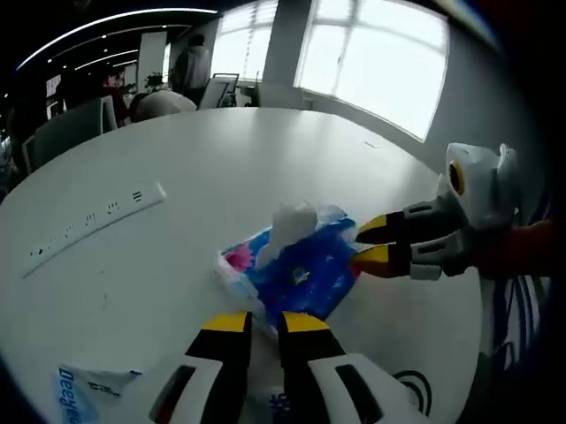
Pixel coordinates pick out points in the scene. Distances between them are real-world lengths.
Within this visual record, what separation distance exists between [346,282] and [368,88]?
2.22 metres

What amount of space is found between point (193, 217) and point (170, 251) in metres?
0.05

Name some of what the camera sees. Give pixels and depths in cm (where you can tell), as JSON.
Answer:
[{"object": "round white table", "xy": [221, 159], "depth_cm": 32.5}, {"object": "socket strip", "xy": [88, 221]}, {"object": "blue tissue pack", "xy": [301, 265], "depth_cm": 13.5}]

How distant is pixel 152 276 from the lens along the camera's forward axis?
151 mm

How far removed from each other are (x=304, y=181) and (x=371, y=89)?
203.9 cm

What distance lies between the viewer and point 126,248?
0.17 meters

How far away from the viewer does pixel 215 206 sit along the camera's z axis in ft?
0.76

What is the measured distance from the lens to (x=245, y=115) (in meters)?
0.60

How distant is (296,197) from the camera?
0.27m

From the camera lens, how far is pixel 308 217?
0.419ft

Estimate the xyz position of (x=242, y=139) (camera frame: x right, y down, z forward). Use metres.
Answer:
(-0.078, -0.200, 0.411)

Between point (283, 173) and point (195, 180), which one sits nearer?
point (195, 180)

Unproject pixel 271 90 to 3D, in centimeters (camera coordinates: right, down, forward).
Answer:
(-3.1, -113.0, 130.9)

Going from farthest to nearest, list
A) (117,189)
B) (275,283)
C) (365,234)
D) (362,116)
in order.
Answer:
(362,116) > (117,189) > (365,234) > (275,283)

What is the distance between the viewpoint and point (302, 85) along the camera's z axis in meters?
2.05

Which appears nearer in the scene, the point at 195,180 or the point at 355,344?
the point at 355,344

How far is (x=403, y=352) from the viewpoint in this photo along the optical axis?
0.12 m

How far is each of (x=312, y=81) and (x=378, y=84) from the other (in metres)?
0.91
